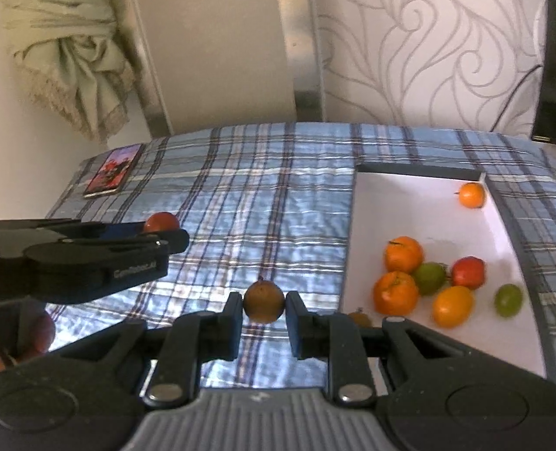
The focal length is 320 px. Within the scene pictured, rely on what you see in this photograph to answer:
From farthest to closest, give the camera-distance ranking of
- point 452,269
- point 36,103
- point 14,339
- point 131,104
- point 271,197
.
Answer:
point 131,104
point 36,103
point 271,197
point 452,269
point 14,339

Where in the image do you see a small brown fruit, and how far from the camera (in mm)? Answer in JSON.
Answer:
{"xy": [264, 302], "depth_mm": 125}

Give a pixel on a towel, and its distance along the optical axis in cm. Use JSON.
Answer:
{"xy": [73, 53], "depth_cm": 46.5}

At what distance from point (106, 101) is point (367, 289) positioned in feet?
1.92

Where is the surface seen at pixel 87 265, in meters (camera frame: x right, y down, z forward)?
(-0.084, 0.018, 0.125)

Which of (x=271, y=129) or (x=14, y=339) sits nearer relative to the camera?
(x=14, y=339)

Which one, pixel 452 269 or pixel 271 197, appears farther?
pixel 271 197

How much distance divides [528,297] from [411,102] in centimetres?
50.0

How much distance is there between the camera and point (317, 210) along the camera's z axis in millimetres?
384

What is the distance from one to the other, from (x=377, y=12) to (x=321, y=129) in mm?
267

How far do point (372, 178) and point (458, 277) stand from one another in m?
0.17

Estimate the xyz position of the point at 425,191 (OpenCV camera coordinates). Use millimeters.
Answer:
(182, -41, 369)

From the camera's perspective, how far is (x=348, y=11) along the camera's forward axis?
49.8 centimetres

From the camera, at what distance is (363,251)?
1.049 ft

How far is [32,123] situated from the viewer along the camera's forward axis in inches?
19.10

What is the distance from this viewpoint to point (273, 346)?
0.25 meters

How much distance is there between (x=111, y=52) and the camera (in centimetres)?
50.1

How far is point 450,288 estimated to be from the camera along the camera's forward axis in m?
0.24

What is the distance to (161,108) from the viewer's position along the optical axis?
638mm
